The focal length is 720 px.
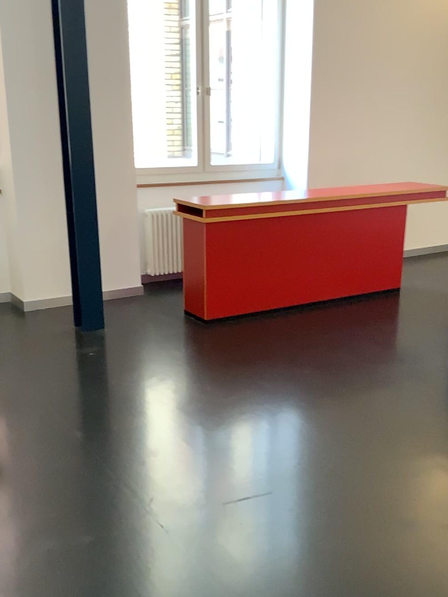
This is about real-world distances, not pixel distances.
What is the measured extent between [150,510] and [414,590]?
1069mm

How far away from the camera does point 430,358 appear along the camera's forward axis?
15.0 ft

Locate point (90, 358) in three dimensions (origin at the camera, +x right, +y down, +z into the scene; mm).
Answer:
(-850, 383, 4581)

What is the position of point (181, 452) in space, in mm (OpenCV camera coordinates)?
(-200, 726, 3350)

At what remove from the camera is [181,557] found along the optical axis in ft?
8.39

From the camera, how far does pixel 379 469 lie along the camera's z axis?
3.18m

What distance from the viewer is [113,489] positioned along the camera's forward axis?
3.02 meters

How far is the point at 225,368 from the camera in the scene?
443cm

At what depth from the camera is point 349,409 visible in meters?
3.83

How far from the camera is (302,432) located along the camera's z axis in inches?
140

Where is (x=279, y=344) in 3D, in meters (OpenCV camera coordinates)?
(0.38, 0.32, 4.87)

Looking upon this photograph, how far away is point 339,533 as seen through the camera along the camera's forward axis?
8.84 ft

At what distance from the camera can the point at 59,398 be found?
3.97 meters
